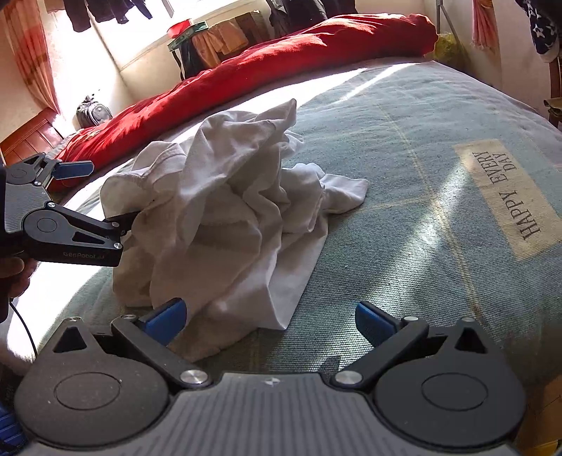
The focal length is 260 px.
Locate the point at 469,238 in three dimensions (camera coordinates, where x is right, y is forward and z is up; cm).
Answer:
(15.6, 16.4, 0.2)

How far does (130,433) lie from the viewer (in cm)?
3.5

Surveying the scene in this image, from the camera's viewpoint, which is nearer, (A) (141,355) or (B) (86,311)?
(A) (141,355)

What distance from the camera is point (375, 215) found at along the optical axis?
21.3 centimetres

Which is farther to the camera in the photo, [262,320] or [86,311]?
[86,311]

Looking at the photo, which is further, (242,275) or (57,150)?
(57,150)

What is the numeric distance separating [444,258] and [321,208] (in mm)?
111

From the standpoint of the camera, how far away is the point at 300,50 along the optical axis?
604mm

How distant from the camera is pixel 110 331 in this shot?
0.255 ft

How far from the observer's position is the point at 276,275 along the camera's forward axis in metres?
0.20

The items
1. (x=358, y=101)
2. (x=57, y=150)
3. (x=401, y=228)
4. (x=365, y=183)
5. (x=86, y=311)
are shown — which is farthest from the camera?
(x=57, y=150)

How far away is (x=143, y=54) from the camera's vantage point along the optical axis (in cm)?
189.9

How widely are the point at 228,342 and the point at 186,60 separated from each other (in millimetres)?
2073

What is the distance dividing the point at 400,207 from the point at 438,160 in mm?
88

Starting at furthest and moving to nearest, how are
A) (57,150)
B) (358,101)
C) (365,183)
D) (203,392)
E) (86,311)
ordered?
(57,150), (358,101), (86,311), (365,183), (203,392)

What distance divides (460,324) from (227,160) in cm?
16.4

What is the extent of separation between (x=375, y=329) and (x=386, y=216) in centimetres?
12.8

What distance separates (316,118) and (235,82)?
1.411 feet

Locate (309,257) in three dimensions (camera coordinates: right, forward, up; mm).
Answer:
(29, 204, -13)

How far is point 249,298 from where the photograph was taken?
6.88 inches

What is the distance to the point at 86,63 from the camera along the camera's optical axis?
1566 mm

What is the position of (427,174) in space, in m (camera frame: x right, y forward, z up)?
(0.155, 0.221, 0.067)

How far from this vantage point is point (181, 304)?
0.12 metres
